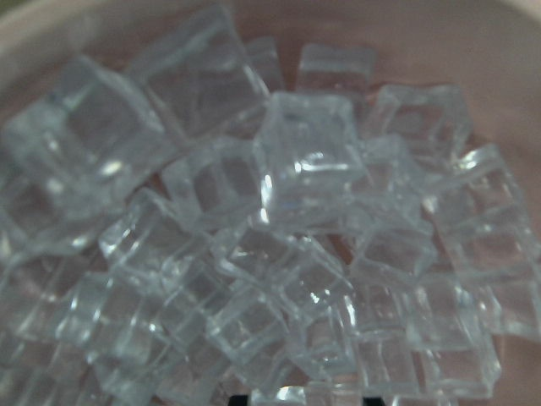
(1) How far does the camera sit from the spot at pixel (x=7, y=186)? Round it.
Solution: 11 cm
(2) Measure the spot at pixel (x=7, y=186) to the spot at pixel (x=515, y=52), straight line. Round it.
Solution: 16 cm
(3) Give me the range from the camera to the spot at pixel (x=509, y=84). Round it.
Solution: 13 cm
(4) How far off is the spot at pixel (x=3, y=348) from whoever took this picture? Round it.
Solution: 12 cm
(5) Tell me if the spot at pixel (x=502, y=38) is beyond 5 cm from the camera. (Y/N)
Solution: Y
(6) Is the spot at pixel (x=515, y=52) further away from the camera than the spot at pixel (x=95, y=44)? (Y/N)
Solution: Y
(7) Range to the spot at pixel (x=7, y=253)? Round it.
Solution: 11 cm
